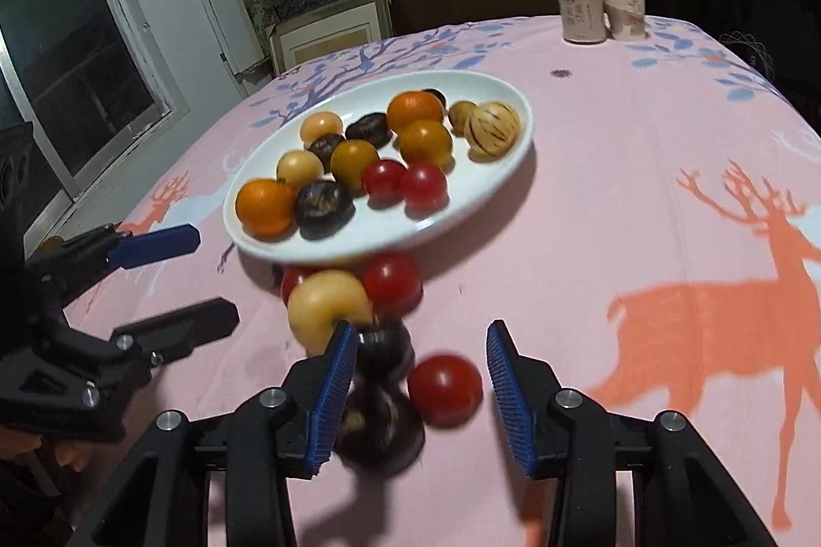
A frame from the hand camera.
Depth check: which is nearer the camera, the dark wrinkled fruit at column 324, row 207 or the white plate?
The dark wrinkled fruit

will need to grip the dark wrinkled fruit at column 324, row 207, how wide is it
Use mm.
Roughly 42 mm

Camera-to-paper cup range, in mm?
Roughly 359 mm

